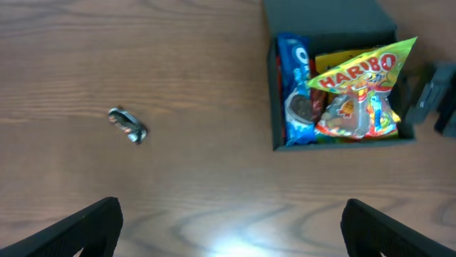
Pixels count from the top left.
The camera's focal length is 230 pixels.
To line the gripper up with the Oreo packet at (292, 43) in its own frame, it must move 3.4 centimeters up.
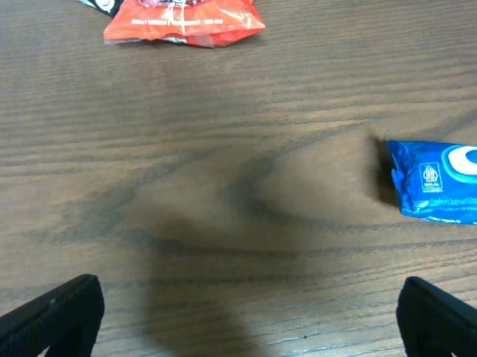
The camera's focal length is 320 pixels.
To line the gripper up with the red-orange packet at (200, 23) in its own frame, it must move 7.1 centimeters up.
